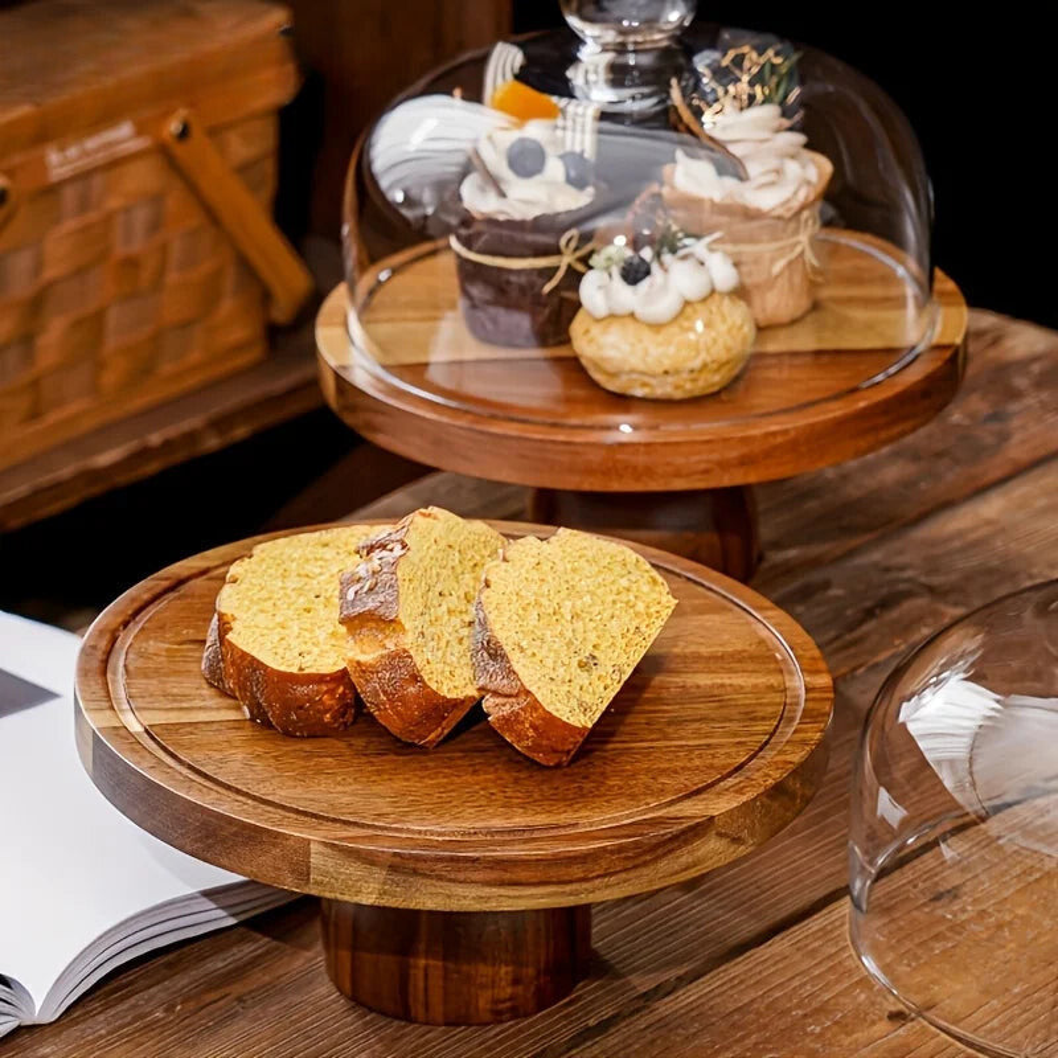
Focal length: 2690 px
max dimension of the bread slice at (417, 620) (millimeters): 79
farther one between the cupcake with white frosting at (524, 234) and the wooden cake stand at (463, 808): cupcake with white frosting
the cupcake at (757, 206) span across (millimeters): 69
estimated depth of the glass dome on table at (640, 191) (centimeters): 120.3
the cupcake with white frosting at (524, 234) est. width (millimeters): 61
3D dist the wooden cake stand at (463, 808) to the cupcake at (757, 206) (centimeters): 43.5
